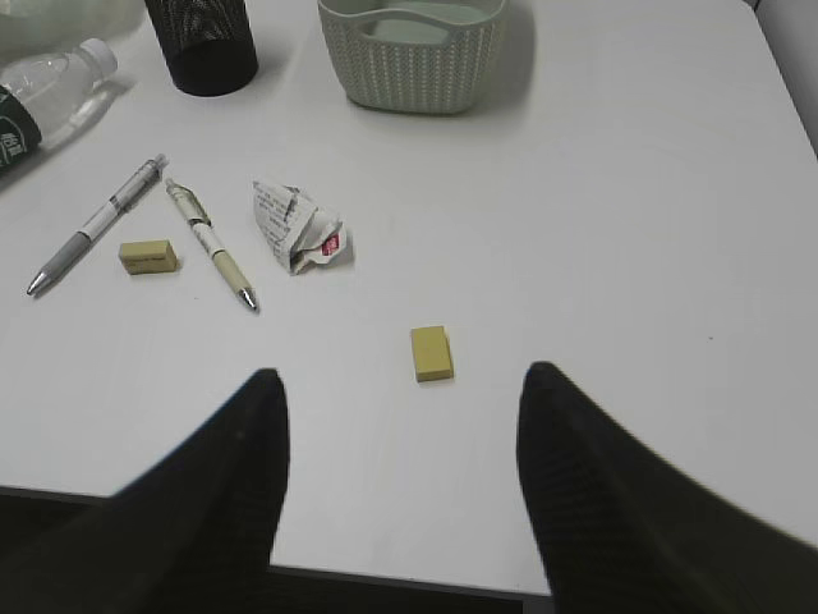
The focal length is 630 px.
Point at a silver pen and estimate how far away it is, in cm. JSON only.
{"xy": [148, 173], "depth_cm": 48.2}
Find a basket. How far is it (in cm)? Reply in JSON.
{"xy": [407, 56], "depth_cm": 47.8}
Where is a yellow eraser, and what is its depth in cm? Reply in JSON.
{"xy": [430, 342], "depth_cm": 38.0}
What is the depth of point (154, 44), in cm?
60.2
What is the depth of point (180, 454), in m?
0.087
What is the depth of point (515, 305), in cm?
40.8
